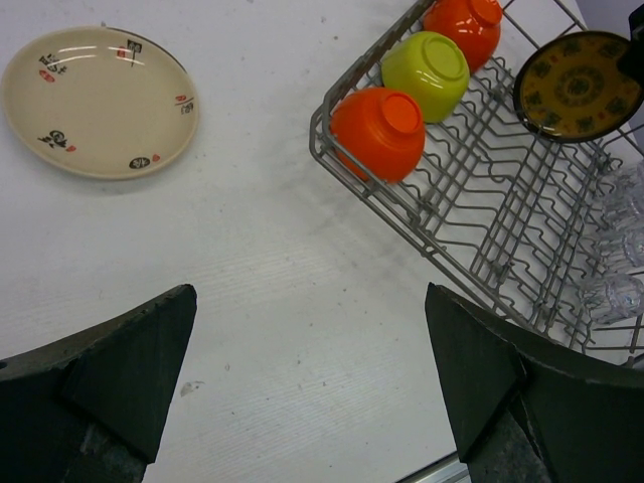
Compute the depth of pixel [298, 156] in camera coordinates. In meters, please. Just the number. 0.420
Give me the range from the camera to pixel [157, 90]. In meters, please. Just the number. 0.371
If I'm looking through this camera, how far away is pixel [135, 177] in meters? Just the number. 0.349
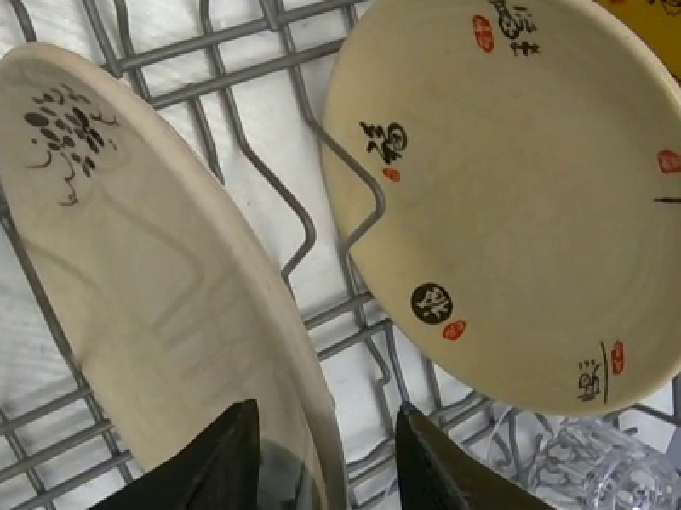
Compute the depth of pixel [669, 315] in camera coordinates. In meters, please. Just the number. 0.186
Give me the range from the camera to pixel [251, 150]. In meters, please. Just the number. 0.254
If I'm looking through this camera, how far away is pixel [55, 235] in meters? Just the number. 0.201
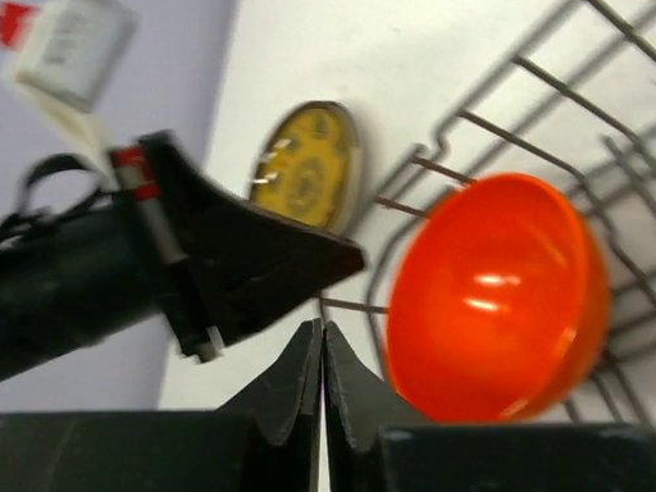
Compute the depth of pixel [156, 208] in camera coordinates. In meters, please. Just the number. 0.200
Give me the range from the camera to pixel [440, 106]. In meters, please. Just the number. 0.353
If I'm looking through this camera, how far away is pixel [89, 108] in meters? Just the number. 0.185
